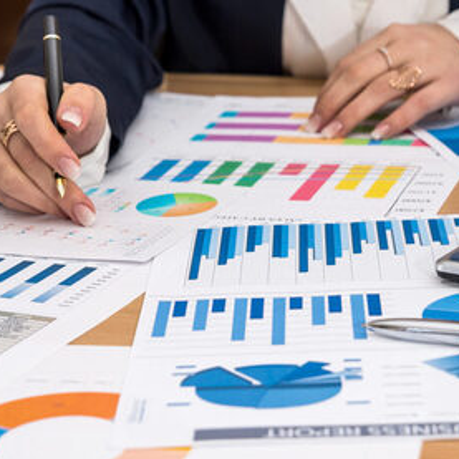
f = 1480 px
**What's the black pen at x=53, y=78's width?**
For the black pen at x=53, y=78, the width is 1.1 cm.

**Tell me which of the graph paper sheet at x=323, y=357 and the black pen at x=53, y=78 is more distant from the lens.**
Comparing the black pen at x=53, y=78 and the graph paper sheet at x=323, y=357, the more distant object is the black pen.

